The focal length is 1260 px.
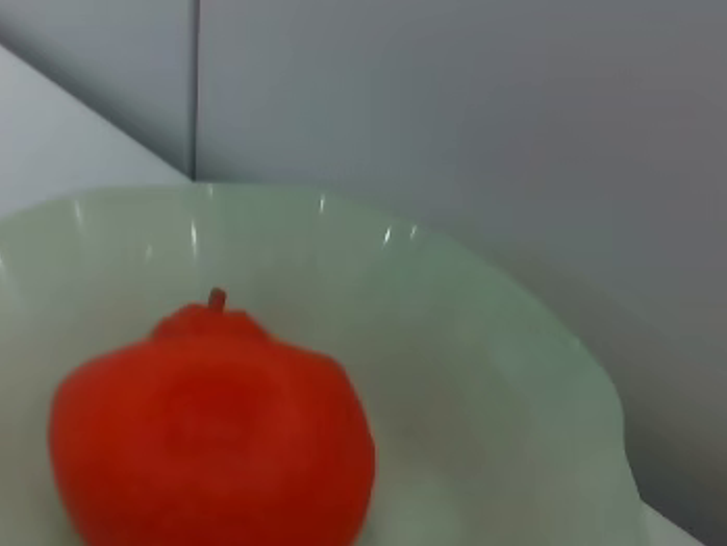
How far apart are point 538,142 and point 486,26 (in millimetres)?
39

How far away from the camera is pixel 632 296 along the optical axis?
392 mm

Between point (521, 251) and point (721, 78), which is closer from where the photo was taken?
point (721, 78)

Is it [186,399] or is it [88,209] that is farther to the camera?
[88,209]

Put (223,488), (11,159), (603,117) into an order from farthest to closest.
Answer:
(11,159)
(603,117)
(223,488)

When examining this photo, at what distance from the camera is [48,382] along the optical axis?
0.37 meters

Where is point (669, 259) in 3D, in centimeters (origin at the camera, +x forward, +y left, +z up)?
(37.4, -9.2, 0.4)

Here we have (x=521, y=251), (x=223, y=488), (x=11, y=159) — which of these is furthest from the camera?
(x=11, y=159)

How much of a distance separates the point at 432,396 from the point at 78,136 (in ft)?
0.65

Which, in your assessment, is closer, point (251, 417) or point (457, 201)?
point (251, 417)

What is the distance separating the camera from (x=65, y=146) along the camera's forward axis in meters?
0.50

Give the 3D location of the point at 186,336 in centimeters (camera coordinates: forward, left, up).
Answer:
(33.4, 4.6, -1.7)

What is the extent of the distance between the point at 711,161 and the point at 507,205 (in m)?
0.08

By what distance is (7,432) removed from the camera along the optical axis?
1.194 ft

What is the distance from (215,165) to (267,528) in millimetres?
217

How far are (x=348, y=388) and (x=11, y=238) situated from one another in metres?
0.11

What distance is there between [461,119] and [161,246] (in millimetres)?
103

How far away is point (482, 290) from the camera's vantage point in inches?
15.37

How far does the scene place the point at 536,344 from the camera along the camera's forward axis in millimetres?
377

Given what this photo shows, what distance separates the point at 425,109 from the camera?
41.3 cm

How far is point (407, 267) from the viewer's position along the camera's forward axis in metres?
0.40

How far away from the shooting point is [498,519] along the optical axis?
0.36 meters

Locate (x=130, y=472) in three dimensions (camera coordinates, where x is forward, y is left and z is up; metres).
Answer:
(0.318, 0.058, -0.050)
